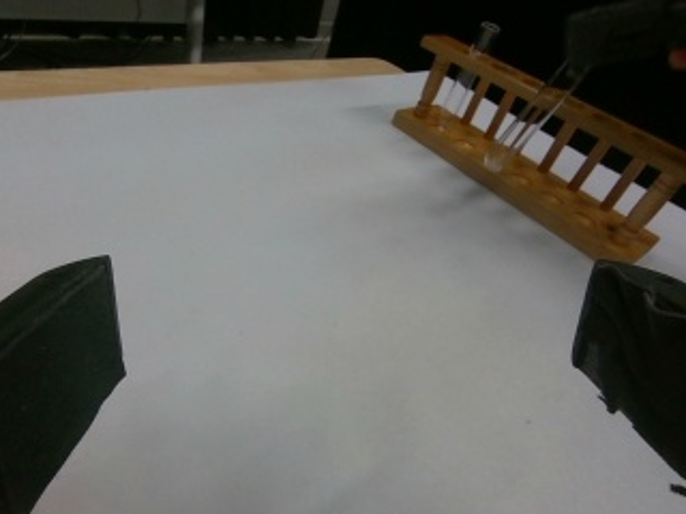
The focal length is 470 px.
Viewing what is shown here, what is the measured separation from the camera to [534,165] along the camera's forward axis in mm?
441

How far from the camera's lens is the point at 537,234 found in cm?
37.6

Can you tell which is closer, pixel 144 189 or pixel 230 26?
pixel 144 189

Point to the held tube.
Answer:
(534,108)

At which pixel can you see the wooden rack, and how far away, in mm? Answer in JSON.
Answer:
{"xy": [545, 176], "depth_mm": 427}

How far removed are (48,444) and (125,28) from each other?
225.7cm

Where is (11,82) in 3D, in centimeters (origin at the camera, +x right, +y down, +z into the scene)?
(-28.6, -15.1, 37.4)

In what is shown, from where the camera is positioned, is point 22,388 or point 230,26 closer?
point 22,388

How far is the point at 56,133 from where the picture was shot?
0.993 feet

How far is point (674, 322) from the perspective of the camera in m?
0.072

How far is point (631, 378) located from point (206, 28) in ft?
7.943

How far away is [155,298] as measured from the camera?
0.223m

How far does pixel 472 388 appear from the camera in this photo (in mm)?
240

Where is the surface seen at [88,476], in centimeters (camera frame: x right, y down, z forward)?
(-9.0, 7.8, 15.6)

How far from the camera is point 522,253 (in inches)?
13.79

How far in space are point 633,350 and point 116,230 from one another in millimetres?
246

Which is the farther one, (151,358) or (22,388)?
(151,358)

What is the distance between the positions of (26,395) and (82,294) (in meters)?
0.018

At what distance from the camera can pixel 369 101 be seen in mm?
501
